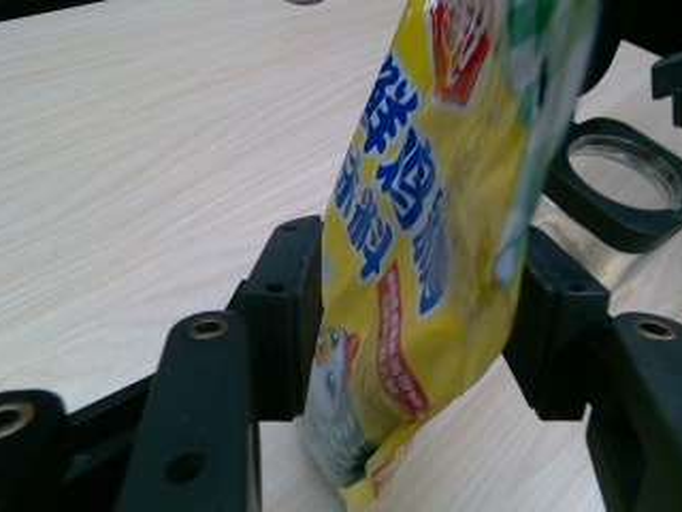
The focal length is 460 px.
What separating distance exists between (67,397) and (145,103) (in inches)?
9.26

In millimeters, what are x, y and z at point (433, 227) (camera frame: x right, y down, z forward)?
(17, -5, 85)

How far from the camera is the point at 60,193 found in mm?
300

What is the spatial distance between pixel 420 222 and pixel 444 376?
0.096ft

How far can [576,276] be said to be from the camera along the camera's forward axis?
82 millimetres

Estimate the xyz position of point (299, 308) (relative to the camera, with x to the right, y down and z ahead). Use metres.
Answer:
(-0.007, 0.009, 0.079)

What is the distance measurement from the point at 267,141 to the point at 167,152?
2.74 inches

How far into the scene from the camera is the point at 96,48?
16.28 inches

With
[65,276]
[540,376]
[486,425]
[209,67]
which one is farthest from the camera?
[209,67]

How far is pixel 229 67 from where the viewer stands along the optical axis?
40.8cm

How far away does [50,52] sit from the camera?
40.5cm

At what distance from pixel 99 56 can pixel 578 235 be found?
0.40 meters

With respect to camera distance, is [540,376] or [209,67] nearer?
[540,376]

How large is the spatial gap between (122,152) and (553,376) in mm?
324

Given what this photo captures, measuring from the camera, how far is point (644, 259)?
8.29 inches

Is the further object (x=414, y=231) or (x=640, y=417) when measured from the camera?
(x=414, y=231)

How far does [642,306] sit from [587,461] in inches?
4.43

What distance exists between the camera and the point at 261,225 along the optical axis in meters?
0.29

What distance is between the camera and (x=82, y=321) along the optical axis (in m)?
0.24

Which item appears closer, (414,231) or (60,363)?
(414,231)

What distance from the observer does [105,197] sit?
300mm

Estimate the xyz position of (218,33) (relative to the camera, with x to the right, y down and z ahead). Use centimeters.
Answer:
(-11.5, -21.1, 44.5)

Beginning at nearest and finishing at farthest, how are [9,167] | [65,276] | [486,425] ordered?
[486,425] < [65,276] < [9,167]
